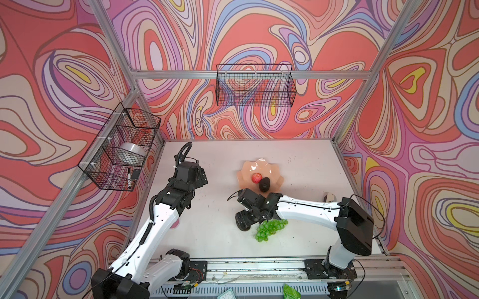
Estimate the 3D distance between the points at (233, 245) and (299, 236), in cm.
30.8
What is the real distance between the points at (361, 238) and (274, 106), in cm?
83.7
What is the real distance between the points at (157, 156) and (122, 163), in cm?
44.4
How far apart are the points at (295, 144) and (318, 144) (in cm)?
15.9
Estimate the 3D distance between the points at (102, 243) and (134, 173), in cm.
30.5
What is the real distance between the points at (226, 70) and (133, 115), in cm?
53.6
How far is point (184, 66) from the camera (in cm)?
91.4
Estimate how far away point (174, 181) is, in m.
0.58
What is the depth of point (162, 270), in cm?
54.4
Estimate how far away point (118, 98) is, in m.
0.84
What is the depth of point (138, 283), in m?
0.40
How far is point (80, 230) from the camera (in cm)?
63.4
